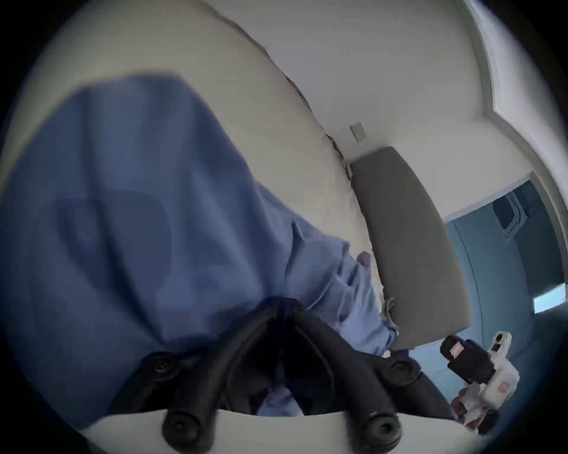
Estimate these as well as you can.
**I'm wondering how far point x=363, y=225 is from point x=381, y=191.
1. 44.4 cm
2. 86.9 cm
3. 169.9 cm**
1

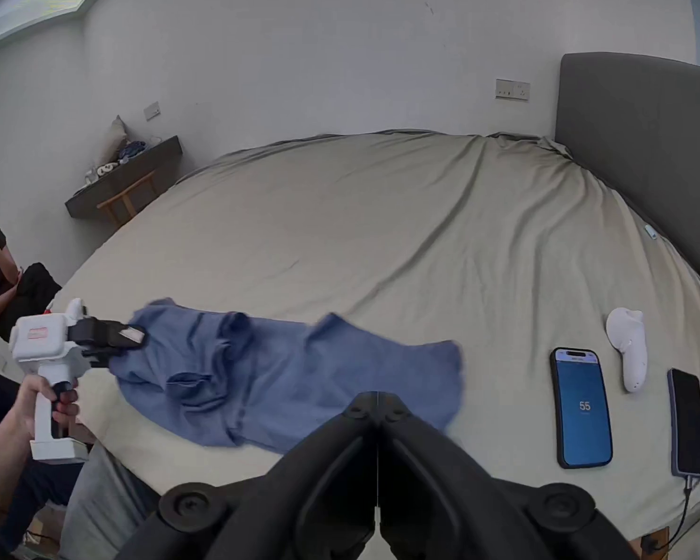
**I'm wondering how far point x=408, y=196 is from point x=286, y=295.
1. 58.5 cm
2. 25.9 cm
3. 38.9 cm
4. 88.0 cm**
3

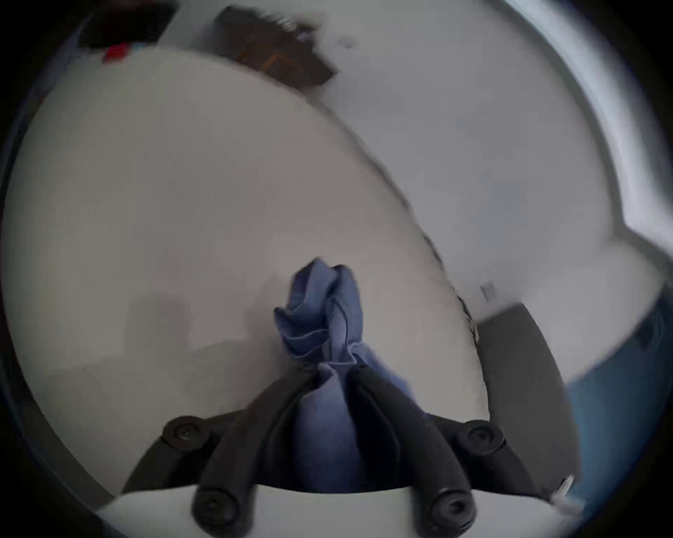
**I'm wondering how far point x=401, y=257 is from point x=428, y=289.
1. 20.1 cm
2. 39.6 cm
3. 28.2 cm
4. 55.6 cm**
1

